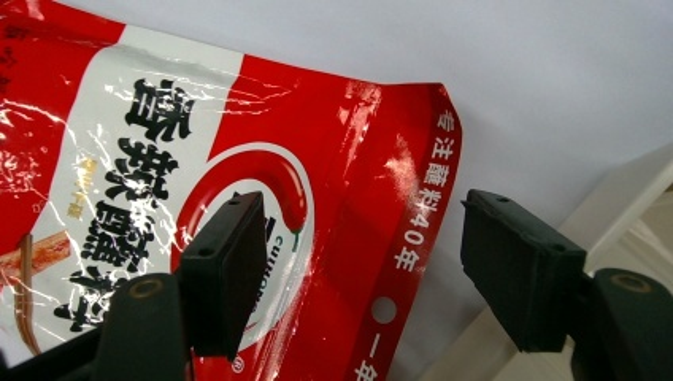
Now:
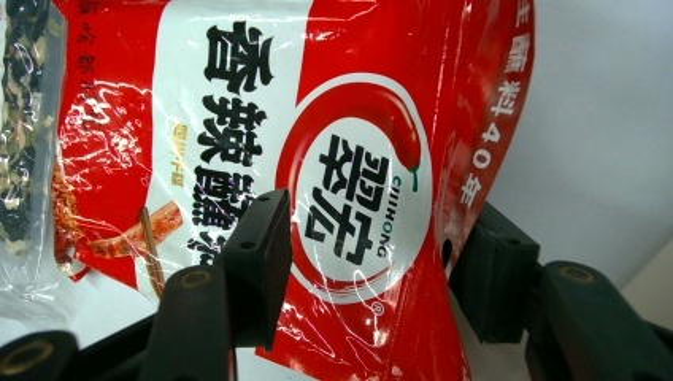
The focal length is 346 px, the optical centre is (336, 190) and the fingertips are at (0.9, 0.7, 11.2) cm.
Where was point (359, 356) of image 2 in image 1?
out of view
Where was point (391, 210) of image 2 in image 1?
[269, 267]
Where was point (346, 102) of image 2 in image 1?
[251, 166]
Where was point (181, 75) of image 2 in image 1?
[101, 115]
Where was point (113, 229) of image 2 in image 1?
out of view
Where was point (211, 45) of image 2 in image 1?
[137, 94]
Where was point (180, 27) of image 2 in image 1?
[108, 72]
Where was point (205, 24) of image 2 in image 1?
[134, 75]
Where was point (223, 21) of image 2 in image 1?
[151, 76]
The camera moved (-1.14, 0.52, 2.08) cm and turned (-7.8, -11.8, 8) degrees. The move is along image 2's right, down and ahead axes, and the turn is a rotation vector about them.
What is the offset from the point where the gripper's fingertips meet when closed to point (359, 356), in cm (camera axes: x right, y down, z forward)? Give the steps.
In image 1: out of view, so can't triangulate
Depth by eye ≈ 12.8 cm
Right of the camera = (x - centre x) · depth / focal length = (359 - 336) · 12.8 / 346 = 0.9 cm
Down from the camera = (y - centre y) · depth / focal length = (356 - 190) · 12.8 / 346 = 6.1 cm
From the fingertips = (right, down, depth) - fingertips = (0.9, 6.1, 12.8) - (0.9, 0.7, 11.2) = (0.0, 5.4, 1.6) cm
Between the fingers? no
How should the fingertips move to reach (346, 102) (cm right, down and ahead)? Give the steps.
In image 1: (251, 166)
Lens distortion: small
Corrected for the turn = (251, 166) rotated by (7.8, 11.8, -8) degrees = (317, 126)
Parallax in x = 317 - 346 = -29 px
Pixels from centre = 317 - 336 = -19 px
Depth = (focal length · move right - pixels from centre · move ahead) / parallax = (346 · (-1.14) - (-19) · 2.08) / (-29) = (-394.44 - (-39.52)) / (-29) = -354.92 / (-29) = 12.2 cm
Right of the camera = (x - centre x) · depth / focal length = (346 - 336) · 12.2 / 346 = 0.4 cm
Down from the camera = (y - centre y) · depth / focal length = (102 - 190) · 12.2 / 346 = -3.1 cm
From the fingertips = (right, down, depth) - fingertips = (0.4, -3.1, 12.2) - (0.9, 0.7, 11.2) = (-0.5, -3.8, 1.0) cm
Between the fingers? no
